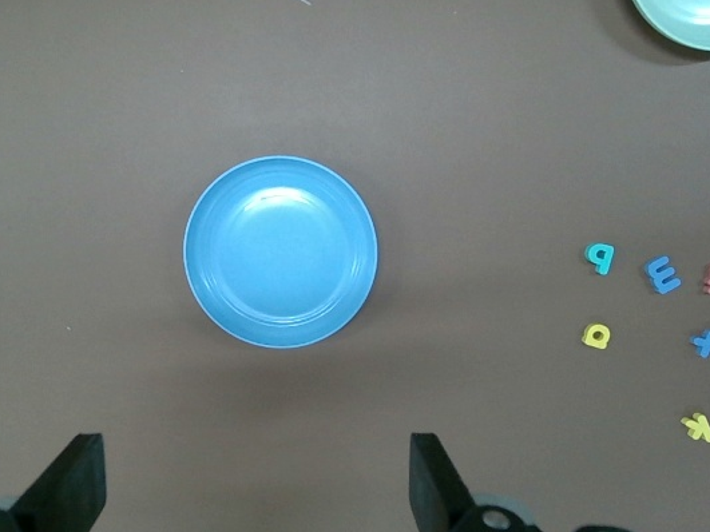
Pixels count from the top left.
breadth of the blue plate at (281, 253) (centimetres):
20.0
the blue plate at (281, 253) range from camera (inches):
21.7
